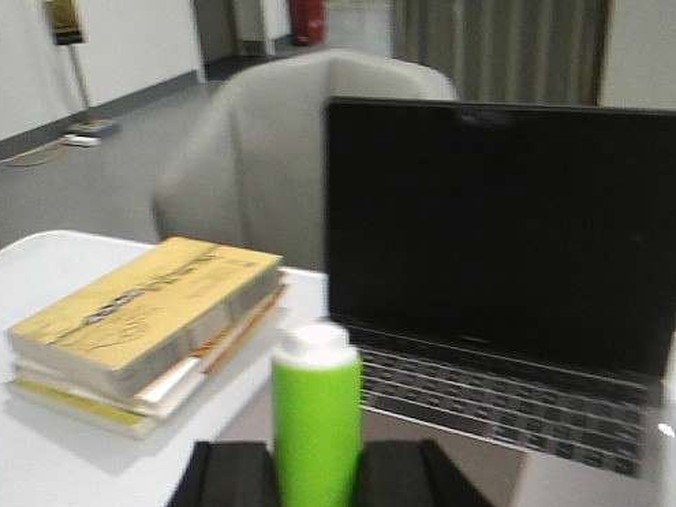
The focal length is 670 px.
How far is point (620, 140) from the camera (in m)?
0.492
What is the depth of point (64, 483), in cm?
50.4
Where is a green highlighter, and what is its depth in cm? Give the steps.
Pixel: (316, 365)
Edges: (280, 489), (351, 489)
Apparent size = 351 - 280 = 71 px
Actual size: about 1.1 cm
Distance from the camera = focal length * actual size / apparent size = 670 * 1.1 / 71 = 10.4 cm
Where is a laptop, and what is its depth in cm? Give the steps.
Pixel: (507, 245)
Edges: (329, 311), (668, 353)
Apparent size = sqrt((668 - 329)^2 + (353 - 311)^2) = 342 px
Actual size: about 29.0 cm
Distance from the camera = focal length * actual size / apparent size = 670 * 29.0 / 342 = 56.8 cm
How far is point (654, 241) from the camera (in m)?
0.505
